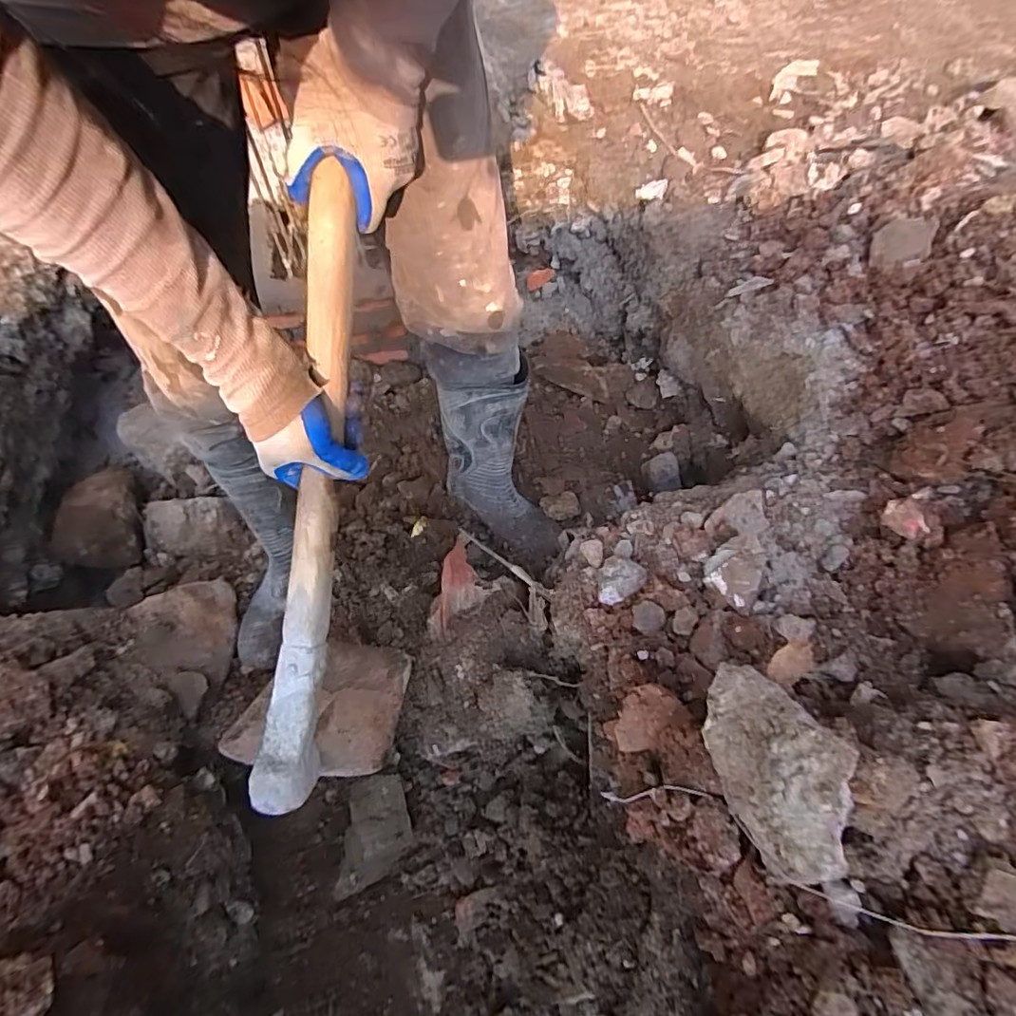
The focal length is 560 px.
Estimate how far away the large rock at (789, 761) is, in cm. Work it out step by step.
Opposite edges: (779, 685), (779, 880)
Physical span ≈ 13.9 cm
Apparent span = 880 − 685 = 195 px
Depth = focal length × physical span ÷ apparent span = 560 × 13.9 ÷ 195 = 39.9 cm
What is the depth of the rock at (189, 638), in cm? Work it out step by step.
Opposite edges: (127, 614), (237, 614)
Physical span ≈ 16.4 cm
Apparent span = 237 − 127 = 110 px
Depth = focal length × physical span ÷ apparent span = 560 × 16.4 ÷ 110 = 83.5 cm
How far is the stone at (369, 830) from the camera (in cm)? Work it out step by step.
Opposite edges: (375, 775), (355, 895)
Physical span ≈ 14.8 cm
Apparent span = √((375 − 355)² + (895 − 775)²) = 122 px
Depth = focal length × physical span ÷ apparent span = 560 × 14.8 ÷ 122 = 67.9 cm
